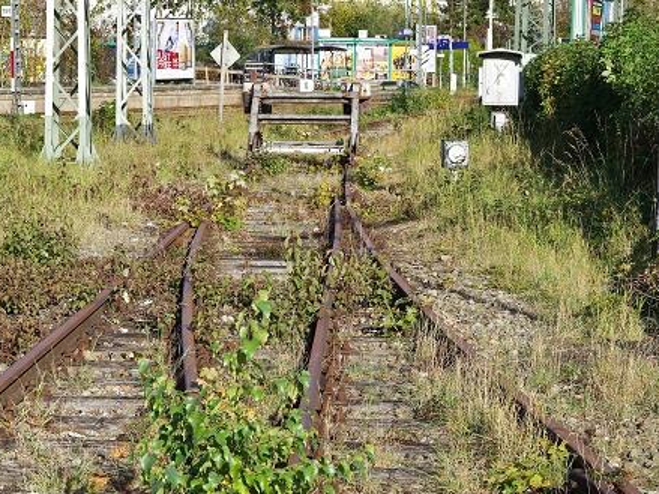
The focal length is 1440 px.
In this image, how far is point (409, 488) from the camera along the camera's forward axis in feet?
21.8

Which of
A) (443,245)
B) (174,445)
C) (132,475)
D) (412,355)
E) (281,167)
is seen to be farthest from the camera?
(281,167)

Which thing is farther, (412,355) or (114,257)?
(114,257)

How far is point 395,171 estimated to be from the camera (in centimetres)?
2386

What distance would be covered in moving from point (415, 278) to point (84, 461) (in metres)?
6.74

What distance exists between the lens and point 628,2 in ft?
156

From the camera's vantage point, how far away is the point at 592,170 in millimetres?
18271

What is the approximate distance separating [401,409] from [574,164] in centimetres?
1210

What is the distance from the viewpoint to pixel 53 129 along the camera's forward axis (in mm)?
22437

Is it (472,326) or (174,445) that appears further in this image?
(472,326)

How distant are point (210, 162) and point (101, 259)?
36.4 ft

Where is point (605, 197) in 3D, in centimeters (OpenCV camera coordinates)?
(307, -55, 1601)

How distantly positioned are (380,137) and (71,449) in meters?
24.8

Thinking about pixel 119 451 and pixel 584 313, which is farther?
pixel 584 313

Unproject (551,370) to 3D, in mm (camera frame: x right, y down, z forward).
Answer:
(1396, 774, 9053)

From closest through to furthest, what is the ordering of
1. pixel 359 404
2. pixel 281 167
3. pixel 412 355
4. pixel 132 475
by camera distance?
pixel 132 475 < pixel 359 404 < pixel 412 355 < pixel 281 167

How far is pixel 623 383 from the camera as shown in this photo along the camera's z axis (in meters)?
8.57

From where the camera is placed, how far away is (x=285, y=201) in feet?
65.0

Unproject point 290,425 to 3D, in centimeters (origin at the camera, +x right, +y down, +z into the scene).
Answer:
(-15, 71, 569)

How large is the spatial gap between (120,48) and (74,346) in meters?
17.3

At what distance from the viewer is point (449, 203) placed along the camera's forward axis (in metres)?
17.8

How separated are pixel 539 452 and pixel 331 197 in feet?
43.1

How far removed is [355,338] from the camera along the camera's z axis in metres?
10.3
